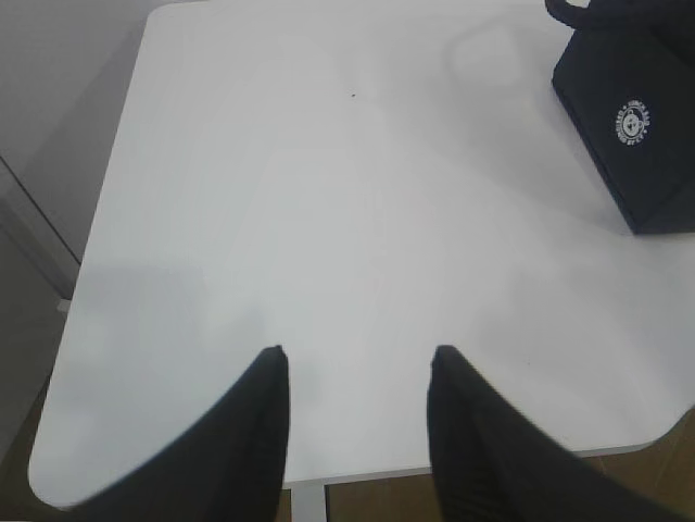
Would the hand remain short of the white logo located at (633,116) following a 60 cm forward move along its axis?
[1] Yes
[2] No
2
Which way should you move, and how far in each direction, so you point directly at the white logo located at (633,116)?
[1] right 22.0 cm and up 1.7 cm
[2] left 22.0 cm and up 1.7 cm
1
